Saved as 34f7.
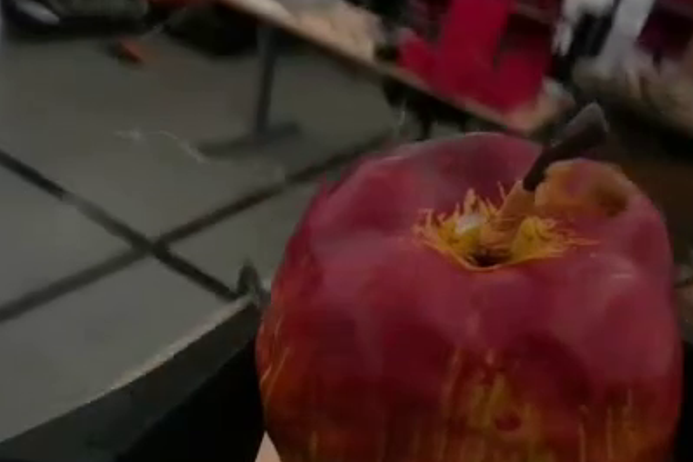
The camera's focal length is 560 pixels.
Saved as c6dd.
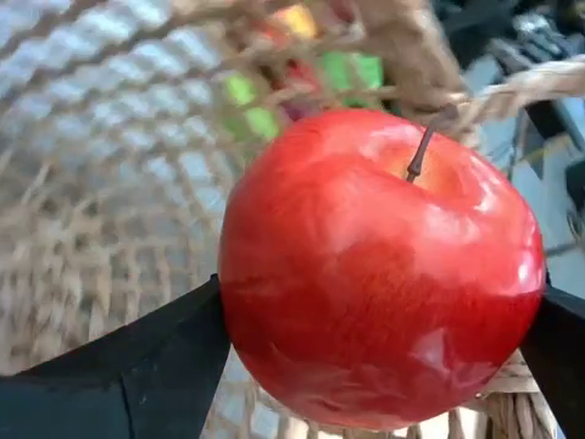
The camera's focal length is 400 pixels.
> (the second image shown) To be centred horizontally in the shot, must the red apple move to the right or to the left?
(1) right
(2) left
2
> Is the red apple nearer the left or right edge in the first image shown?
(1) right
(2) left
1
